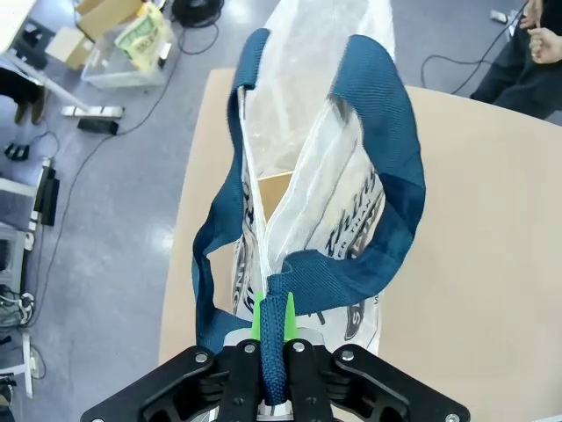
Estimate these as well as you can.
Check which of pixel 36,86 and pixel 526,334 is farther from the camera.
Looks like pixel 36,86.

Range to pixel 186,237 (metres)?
Roughly 0.5 metres.

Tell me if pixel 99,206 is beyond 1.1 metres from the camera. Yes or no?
yes

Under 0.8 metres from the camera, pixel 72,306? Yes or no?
no

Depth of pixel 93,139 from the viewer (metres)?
Depth: 1.6 metres.

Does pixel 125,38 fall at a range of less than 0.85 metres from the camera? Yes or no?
no

